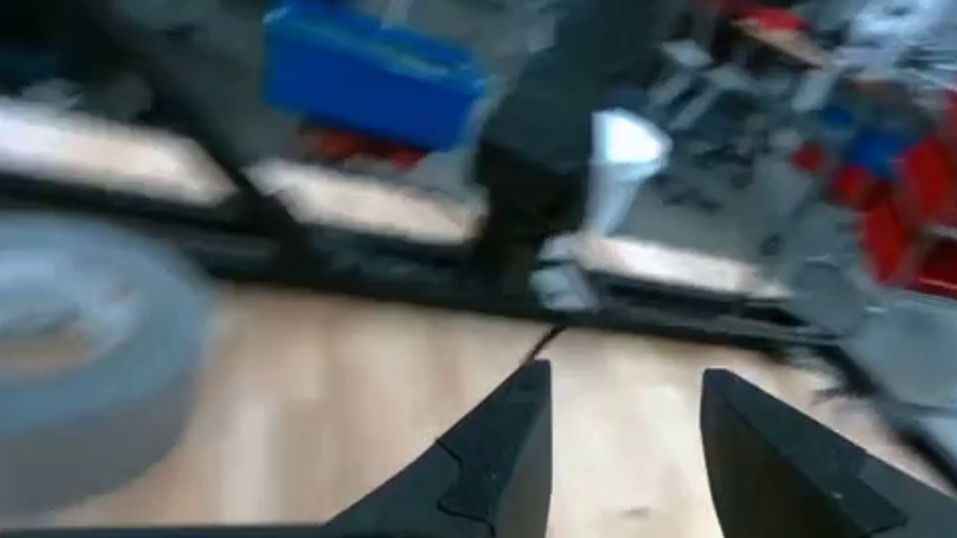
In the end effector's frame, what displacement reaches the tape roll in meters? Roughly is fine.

left 0.20, then down 0.07, then forward 0.10

